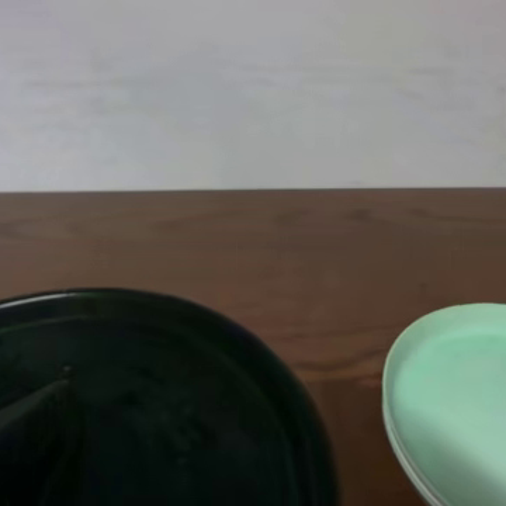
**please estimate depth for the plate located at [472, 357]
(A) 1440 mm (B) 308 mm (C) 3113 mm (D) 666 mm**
B

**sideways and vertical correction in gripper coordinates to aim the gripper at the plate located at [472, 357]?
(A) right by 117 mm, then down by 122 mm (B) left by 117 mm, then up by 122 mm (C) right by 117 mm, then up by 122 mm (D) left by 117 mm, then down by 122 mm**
A

